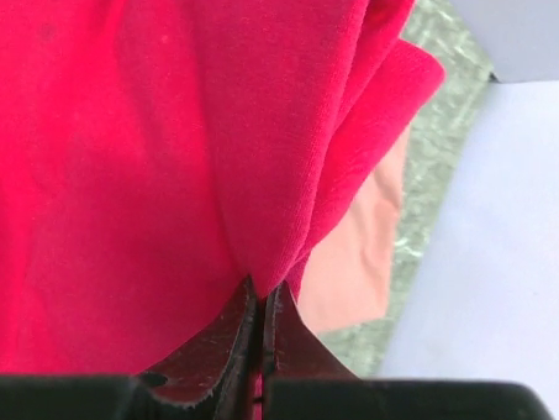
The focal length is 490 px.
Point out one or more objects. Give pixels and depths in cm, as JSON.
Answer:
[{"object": "salmon shirt", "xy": [363, 256], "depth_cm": 39.6}]

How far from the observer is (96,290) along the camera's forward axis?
0.557ft

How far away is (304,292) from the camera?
35.9 cm

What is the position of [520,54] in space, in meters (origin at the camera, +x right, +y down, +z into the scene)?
(0.241, -0.155, 0.488)

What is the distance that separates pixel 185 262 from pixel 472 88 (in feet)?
1.433

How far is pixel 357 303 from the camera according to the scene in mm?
402

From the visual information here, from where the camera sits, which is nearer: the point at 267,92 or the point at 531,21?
the point at 267,92

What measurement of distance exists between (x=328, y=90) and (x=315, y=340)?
6.7cm

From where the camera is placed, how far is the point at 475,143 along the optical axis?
53.8 centimetres

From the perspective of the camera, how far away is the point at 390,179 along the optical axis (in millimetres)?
395

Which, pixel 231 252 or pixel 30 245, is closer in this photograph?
pixel 231 252

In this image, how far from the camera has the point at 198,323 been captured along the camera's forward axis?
161mm

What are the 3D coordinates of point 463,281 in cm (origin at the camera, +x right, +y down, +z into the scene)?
(18.5, 7.2, 48.5)

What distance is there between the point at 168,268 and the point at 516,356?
0.376 meters

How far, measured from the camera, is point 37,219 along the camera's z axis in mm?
173

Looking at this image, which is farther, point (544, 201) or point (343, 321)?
point (544, 201)

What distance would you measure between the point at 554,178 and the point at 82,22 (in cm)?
44.2

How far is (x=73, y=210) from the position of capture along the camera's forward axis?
0.556 feet
